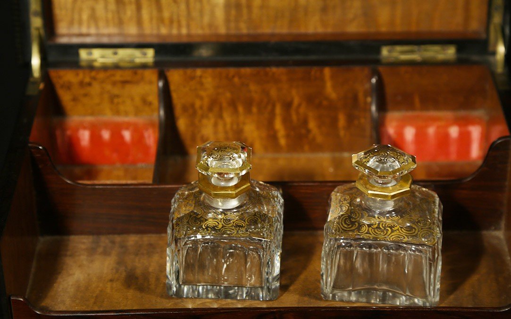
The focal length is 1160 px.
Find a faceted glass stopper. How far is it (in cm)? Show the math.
Location: (383, 162)
Edge pixels: (351, 160), (416, 164)
Span in pixels = sqrt((416 - 351)^2 + (164 - 160)^2) = 65 px
Actual span: about 3.9 cm
Depth = focal length * actual span / span in pixels = 1160 * 3.9 / 65 = 69.6 cm
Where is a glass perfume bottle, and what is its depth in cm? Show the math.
Location: (382, 235)
Edge pixels: (381, 302), (385, 145)
Span in pixels = sqrt((385 - 381)^2 + (302 - 145)^2) = 157 px
Actual span: about 9.5 cm
Depth = focal length * actual span / span in pixels = 1160 * 9.5 / 157 = 70.2 cm
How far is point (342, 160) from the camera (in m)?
0.887
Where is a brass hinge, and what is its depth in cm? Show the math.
Location: (116, 57)
Edge pixels: (79, 56), (154, 57)
Span in pixels = sqrt((154 - 79)^2 + (57 - 56)^2) = 75 px
Actual span: about 5.6 cm
Depth = focal length * actual span / span in pixels = 1160 * 5.6 / 75 = 86.6 cm
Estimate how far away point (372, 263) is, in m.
0.705
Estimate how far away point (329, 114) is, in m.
0.880
